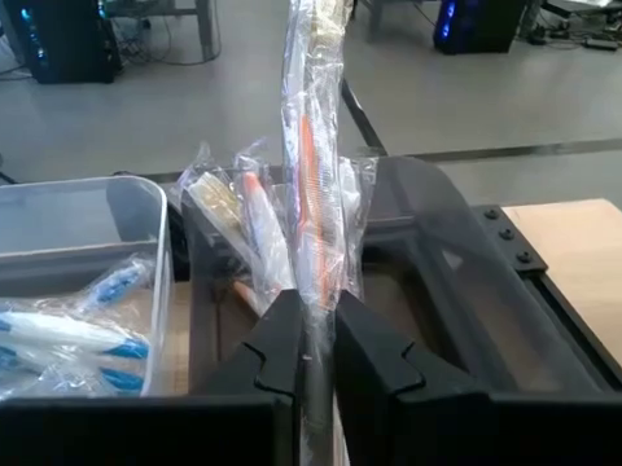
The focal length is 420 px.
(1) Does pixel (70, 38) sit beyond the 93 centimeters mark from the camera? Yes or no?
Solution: Yes.
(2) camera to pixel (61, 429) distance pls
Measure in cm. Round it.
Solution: 3 centimeters.
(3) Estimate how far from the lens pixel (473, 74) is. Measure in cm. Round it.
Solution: 275 centimeters.
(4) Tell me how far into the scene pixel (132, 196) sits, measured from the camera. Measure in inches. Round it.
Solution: 9 inches.
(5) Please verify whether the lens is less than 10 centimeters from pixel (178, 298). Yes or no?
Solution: No.
